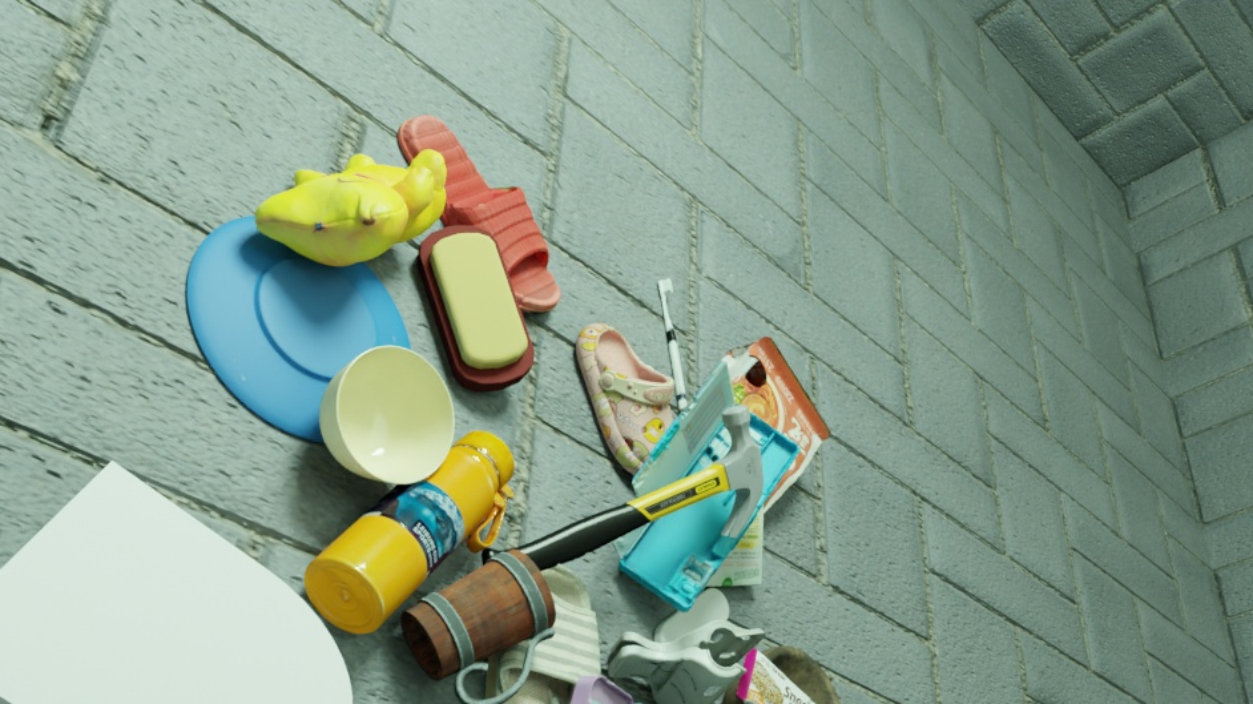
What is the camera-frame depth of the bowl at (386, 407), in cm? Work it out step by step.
Opposite edges: (388, 345), (388, 485)
Actual size parallel to the image plane ≈ 12.1 cm
Apparent size = 485 - 345 = 140 px
Focal length ≈ 1220 px
Depth = focal length · actual size / apparent size = 1220 · 12.1 / 140 = 105.4 cm
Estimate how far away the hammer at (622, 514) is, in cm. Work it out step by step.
Opposite edges: (524, 563), (748, 417)
Actual size parallel to the image plane ≈ 26.4 cm
Apparent size = √((748 - 524)² + (563 - 417)²) = 267 px
Depth = focal length · actual size / apparent size = 1220 · 26.4 / 267 = 120.6 cm
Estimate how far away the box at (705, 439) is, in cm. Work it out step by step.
Opposite edges: (754, 415), (634, 580)
Actual size parallel to the image plane ≈ 21.8 cm
Apparent size = √((754 - 634)² + (580 - 415)²) = 204 px
Depth = focal length · actual size / apparent size = 1220 · 21.8 / 204 = 130.4 cm
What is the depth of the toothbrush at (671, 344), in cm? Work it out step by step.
Opposite edges: (663, 278), (683, 410)
Actual size parallel to the image plane ≈ 16.5 cm
Apparent size = √((683 - 663)² + (410 - 278)²) = 134 px
Depth = focal length · actual size / apparent size = 1220 · 16.5 / 134 = 150.2 cm
